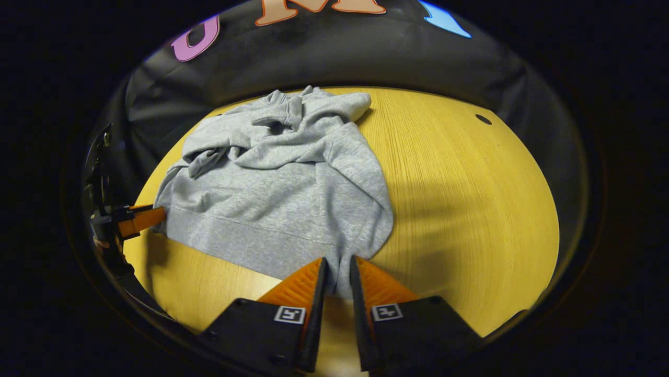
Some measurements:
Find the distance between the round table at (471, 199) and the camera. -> 6.5 inches
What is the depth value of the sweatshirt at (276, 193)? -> 7.2 inches
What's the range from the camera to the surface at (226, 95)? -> 17.0 inches
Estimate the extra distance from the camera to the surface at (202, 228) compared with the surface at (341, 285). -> 1.6 inches
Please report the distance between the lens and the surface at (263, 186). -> 7.4 inches
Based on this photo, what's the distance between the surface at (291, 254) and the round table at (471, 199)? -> 8.9 inches
